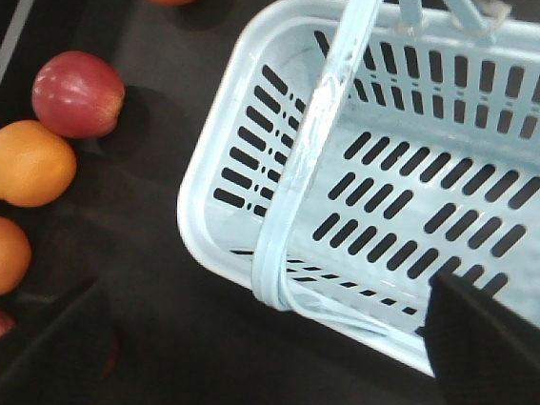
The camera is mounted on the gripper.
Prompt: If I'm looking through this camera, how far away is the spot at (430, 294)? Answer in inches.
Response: 4.3 inches.

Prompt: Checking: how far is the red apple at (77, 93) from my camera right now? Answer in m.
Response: 0.473 metres.

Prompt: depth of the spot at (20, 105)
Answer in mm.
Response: 560 millimetres.

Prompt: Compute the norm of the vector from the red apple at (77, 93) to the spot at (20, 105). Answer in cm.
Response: 13.4 centimetres.

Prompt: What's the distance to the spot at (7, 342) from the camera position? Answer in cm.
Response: 8.7 centimetres.

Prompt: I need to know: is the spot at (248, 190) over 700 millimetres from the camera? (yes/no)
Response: No.

